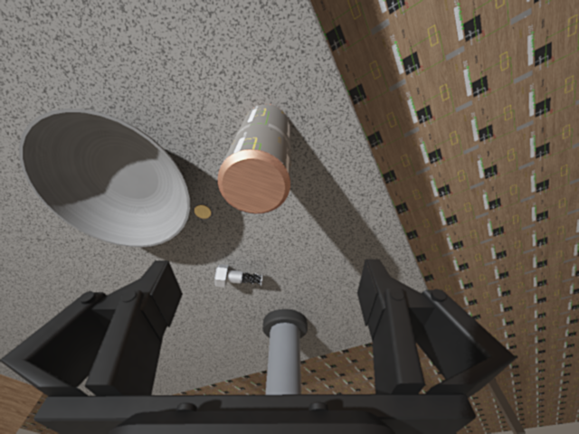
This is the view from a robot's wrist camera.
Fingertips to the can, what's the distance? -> approx 8.7 cm
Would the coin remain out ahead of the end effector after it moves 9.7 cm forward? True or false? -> true
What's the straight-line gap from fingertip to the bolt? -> 31.3 cm from the fingertips.
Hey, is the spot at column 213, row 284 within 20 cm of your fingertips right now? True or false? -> false
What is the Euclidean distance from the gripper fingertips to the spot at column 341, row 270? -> roughly 33.8 cm
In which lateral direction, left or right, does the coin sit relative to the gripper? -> Left, as far as I can tell.
